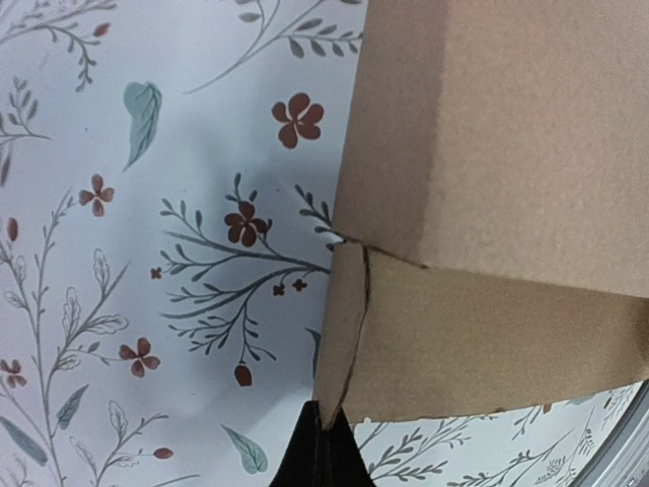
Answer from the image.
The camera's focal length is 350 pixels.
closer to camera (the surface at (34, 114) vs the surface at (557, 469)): surface at (34, 114)
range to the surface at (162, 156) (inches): 3.8
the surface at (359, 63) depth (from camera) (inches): 4.0
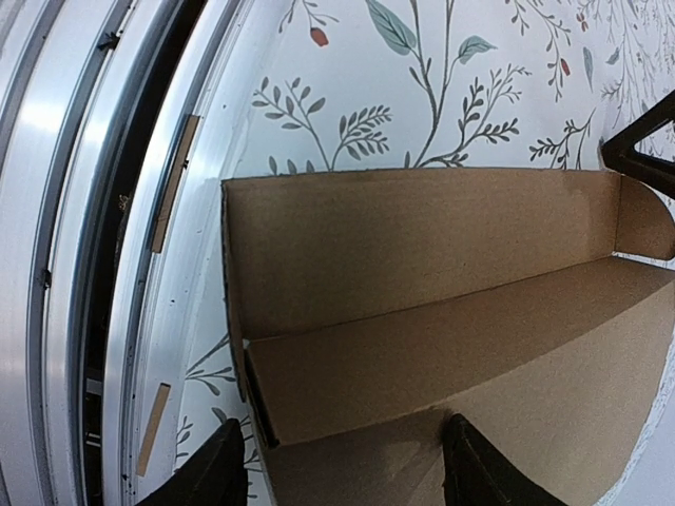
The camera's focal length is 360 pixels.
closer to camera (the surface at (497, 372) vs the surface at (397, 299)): surface at (497, 372)
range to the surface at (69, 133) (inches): 3.8
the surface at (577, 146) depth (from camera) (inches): 7.1
